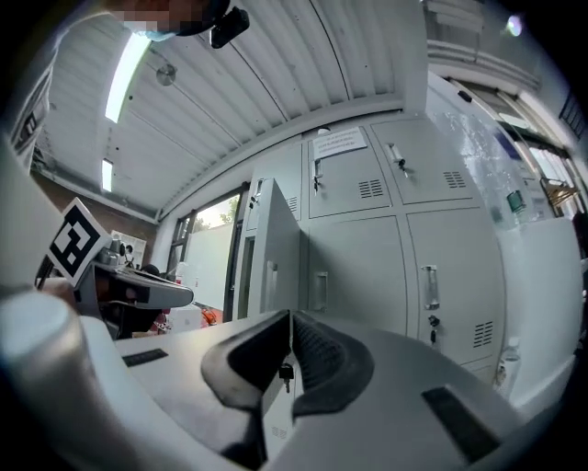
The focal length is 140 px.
Q1. Has point (x=207, y=189) got more than 3 metres of space between it and the camera? Answer yes or no.
A1. no

Q2. is point (x=403, y=292) more distant from the lens than point (x=214, y=298)
Answer yes or no.
A2. no

Q3. Given point (x=187, y=258) and point (x=218, y=242), return the one closer to the camera. Reply in plain English.
A3. That's point (x=218, y=242).

Q4. Ranking point (x=213, y=246) and point (x=263, y=167) by distance from the camera, which comes out farther? Reply in plain English.
A4. That's point (x=213, y=246).

Q5. Any idea how far point (x=214, y=298) is from point (x=263, y=167)? Reply in plain English.
A5. approx 1.84 metres

Q6. Point (x=403, y=292) is how far from point (x=187, y=258)? Reply in plain English.
A6. I get 3.11 metres.

